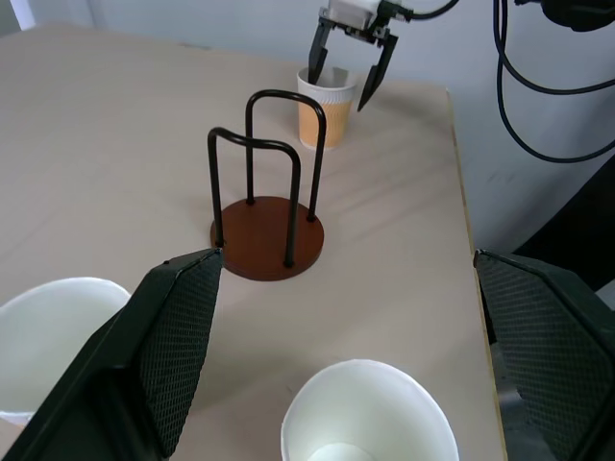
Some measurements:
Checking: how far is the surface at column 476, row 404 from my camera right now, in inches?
10
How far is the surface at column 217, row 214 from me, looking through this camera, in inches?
11
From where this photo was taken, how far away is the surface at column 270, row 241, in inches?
13
